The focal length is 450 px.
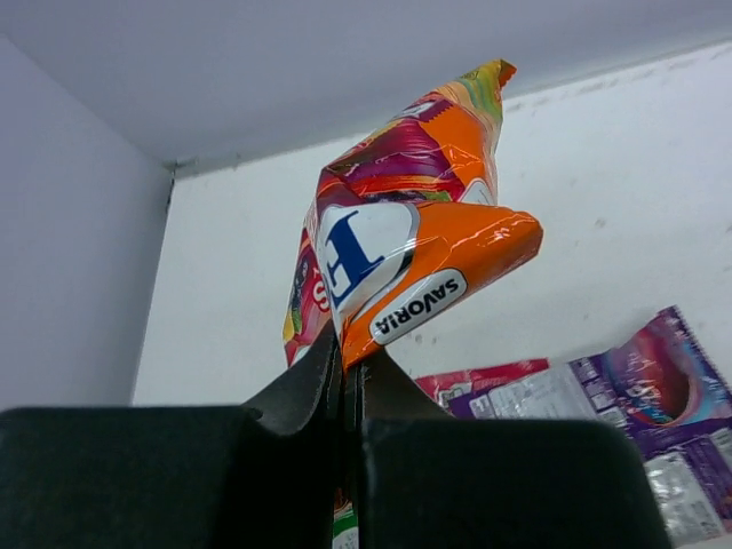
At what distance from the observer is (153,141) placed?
55.6cm

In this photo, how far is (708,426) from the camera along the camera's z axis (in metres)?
0.278

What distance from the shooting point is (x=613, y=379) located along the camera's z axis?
0.988ft

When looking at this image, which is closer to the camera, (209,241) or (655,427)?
(655,427)

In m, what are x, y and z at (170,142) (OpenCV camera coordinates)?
(-0.255, -0.171, 0.558)

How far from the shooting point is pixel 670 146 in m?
0.395

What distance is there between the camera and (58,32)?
1.396 ft

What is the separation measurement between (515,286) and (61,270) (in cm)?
45.8

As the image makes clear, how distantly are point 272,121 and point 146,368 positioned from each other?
319 millimetres

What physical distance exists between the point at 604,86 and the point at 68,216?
581 millimetres

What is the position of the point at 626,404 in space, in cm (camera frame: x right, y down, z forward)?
(16.7, 8.3, 29.2)

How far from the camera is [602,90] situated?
44.5cm

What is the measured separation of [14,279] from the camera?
0.418 metres

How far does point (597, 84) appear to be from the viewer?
451 mm

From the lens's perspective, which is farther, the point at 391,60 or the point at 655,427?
the point at 391,60

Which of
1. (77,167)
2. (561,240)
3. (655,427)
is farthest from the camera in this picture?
(77,167)

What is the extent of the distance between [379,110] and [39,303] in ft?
1.346
